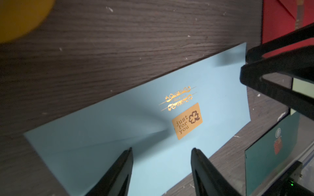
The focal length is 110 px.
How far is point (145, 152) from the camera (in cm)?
10.2
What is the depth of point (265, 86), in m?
0.088
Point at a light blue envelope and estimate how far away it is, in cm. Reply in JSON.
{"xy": [118, 135], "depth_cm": 8.9}
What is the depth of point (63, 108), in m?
0.071
